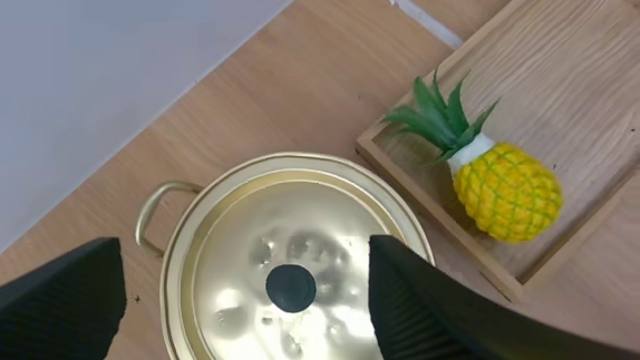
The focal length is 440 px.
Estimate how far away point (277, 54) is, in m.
0.353
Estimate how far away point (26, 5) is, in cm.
23.5
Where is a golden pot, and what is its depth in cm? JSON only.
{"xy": [267, 324], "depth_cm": 22.6}
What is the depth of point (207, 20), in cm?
36.2
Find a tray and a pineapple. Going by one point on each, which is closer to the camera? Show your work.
Tray: at (556, 55), depth ≈ 31.5 cm
Pineapple: at (504, 188), depth ≈ 24.3 cm
Compare the depths: 24.3 < 31.5
Answer: pineapple
